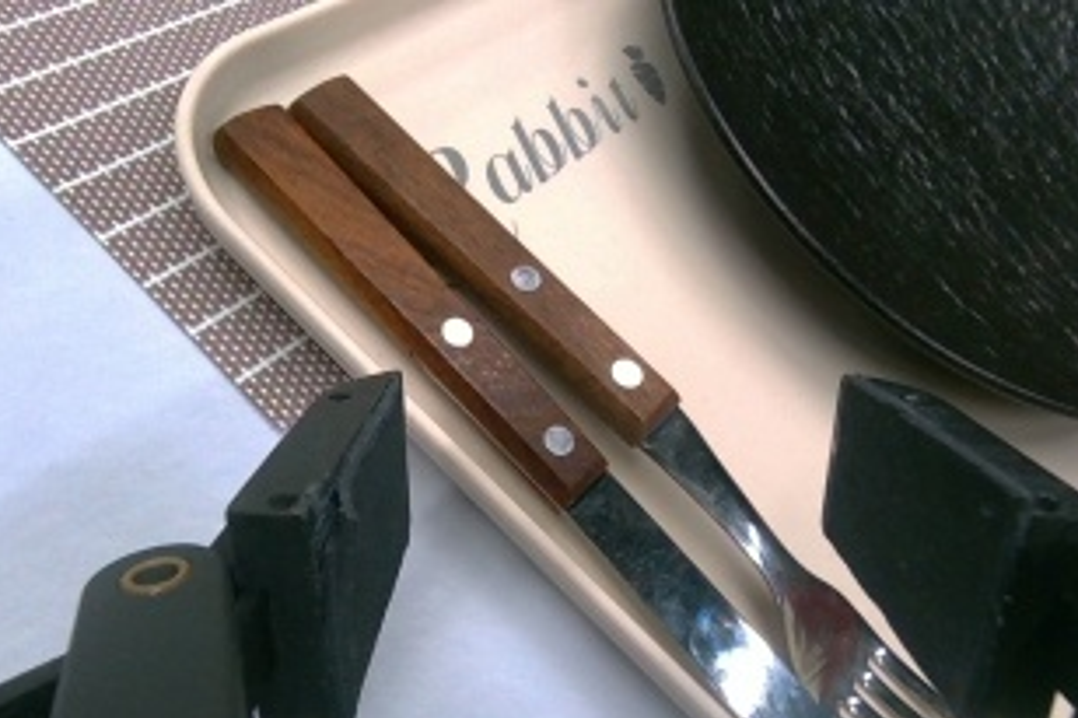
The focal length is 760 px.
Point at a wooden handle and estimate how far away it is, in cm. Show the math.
Position in the image: (271, 155)
Endpoints: (235, 119), (590, 482)
Size in the image = √((590 − 235)² + (482 − 119)²) = 508 px
Actual size ≈ 9.9 cm
Distance from the camera = focal length × actual size / size in the image = 760 × 9.9 / 508 = 14.8 cm
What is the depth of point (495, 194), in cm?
17.4
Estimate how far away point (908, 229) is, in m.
0.196
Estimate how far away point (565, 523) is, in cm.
14.1
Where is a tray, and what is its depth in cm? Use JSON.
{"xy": [642, 218], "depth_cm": 18.6}
